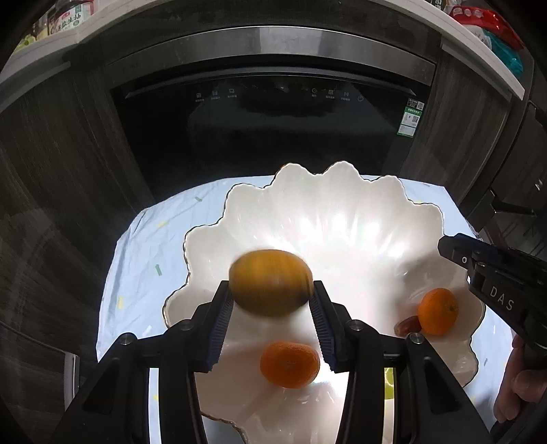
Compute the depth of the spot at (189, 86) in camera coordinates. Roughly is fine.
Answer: 0.26 m.
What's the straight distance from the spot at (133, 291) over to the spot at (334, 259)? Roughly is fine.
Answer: 0.23 m.
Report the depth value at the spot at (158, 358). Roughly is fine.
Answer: 0.06 m.
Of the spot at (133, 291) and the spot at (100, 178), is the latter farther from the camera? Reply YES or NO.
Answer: YES.
